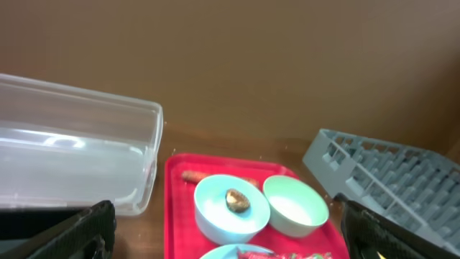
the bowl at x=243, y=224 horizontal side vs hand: Right
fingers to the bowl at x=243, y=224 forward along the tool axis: 19.7 cm
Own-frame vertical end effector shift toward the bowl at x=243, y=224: Down
